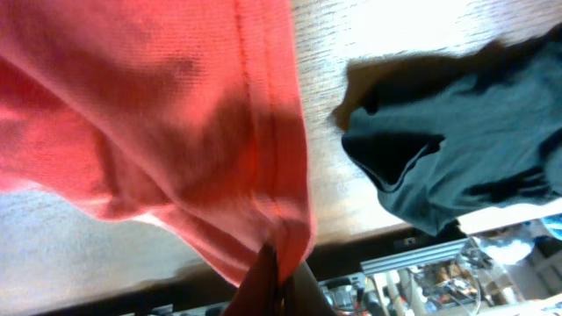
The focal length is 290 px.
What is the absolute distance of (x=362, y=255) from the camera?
0.910 feet

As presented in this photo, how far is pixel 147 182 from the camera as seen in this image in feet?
0.46

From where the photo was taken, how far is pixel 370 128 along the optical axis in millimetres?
136

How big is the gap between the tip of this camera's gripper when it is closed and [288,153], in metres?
0.05

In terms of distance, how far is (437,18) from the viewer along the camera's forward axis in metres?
0.10

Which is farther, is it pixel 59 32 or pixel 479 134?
pixel 479 134

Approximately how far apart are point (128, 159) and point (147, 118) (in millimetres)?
29

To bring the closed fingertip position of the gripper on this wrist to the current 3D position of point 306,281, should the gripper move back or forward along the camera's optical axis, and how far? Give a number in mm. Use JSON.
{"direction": "back", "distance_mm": 27}

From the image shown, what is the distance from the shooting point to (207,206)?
138mm

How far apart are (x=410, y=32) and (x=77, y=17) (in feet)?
0.37

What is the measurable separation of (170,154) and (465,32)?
0.13m

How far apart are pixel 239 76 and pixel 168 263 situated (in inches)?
8.30

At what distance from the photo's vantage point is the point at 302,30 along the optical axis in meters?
0.10

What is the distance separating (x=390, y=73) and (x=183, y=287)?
29.9 centimetres

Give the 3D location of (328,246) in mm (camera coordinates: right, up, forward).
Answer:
(49, -87, 278)

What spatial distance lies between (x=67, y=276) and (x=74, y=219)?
11.2 centimetres

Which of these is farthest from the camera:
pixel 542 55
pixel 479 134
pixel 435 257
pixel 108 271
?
pixel 435 257

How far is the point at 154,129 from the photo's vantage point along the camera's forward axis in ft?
0.38

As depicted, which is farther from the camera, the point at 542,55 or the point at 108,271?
the point at 108,271

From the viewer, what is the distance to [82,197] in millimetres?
138

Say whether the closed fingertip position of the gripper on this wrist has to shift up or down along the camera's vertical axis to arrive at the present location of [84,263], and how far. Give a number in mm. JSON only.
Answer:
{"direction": "down", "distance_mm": 52}

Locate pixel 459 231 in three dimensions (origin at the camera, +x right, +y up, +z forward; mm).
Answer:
(170, -70, 266)

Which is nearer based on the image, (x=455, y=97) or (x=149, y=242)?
(x=455, y=97)

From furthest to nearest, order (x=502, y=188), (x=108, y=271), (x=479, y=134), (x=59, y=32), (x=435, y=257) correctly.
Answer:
1. (x=435, y=257)
2. (x=108, y=271)
3. (x=502, y=188)
4. (x=479, y=134)
5. (x=59, y=32)

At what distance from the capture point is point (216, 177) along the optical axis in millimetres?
134

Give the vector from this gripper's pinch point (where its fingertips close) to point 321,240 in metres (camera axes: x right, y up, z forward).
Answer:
(0.040, -0.042, 0.169)

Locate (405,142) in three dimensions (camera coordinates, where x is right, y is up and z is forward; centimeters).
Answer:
(6.6, 0.8, 14.9)
